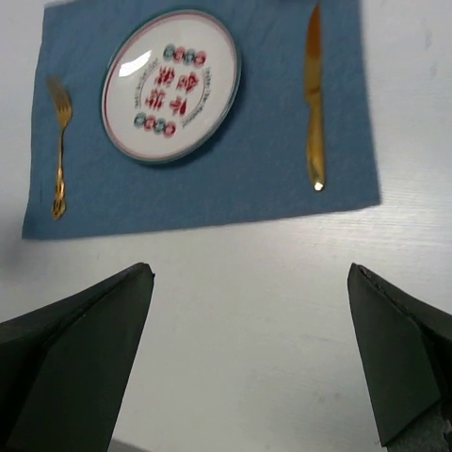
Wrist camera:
- how far forward along the gripper's axis is the knife located at (314, 94) relative to the finger tips
- Close to 0.285 m.
- Does the knife located at (314, 94) lie on the left-hand or right-hand side of the gripper?
- Right!
